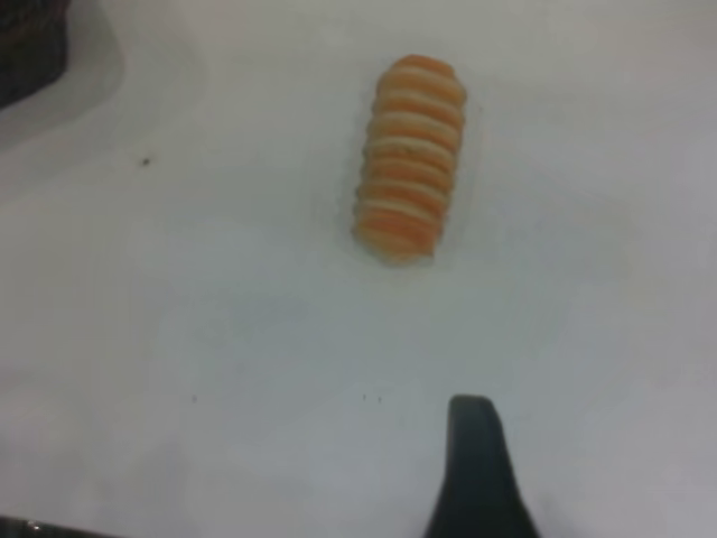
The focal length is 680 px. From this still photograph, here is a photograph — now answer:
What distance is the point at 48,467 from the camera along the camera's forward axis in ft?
1.378

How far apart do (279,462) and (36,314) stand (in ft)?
0.622

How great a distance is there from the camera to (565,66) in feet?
1.660

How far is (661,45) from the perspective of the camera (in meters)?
0.509

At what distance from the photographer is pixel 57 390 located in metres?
0.436

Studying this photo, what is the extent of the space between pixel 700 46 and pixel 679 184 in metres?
0.118

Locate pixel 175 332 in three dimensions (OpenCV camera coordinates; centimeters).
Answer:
(-11.6, 3.8, 44.6)

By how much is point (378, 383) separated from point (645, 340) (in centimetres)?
17.2

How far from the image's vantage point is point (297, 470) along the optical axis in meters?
0.415

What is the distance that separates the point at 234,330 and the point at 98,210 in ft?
0.436

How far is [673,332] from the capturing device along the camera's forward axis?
43.6 cm

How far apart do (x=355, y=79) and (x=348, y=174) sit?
0.079m

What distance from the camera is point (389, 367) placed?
1.424 feet

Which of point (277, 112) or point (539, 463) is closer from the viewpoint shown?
point (539, 463)

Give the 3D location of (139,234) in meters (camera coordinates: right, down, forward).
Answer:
(-0.146, -0.027, 0.470)

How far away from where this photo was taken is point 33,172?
0.489 meters

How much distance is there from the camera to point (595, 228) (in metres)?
0.462

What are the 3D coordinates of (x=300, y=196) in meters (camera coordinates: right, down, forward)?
(-0.036, -0.055, 0.476)

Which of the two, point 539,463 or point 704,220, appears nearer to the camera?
point 539,463

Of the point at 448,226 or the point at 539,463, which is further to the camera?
the point at 448,226

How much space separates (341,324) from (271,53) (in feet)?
0.720
